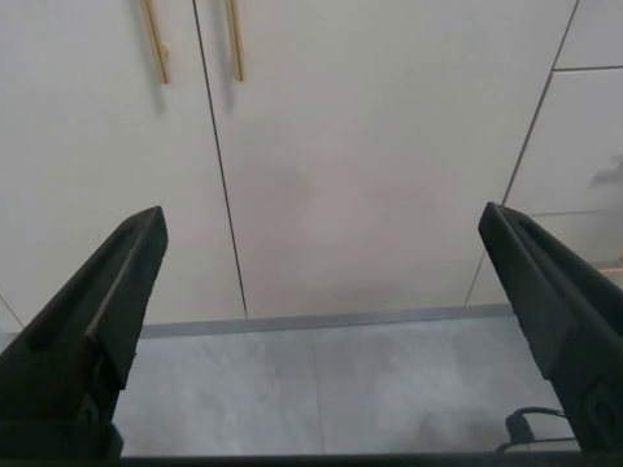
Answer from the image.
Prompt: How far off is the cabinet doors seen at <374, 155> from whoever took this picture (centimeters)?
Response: 56.0

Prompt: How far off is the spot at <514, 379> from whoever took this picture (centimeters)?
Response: 81.2

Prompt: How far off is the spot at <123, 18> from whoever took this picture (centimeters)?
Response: 42.9

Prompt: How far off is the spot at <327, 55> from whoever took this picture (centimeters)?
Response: 46.9

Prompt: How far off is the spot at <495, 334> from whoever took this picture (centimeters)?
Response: 88.6

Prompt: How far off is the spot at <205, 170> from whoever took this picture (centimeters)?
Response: 55.9

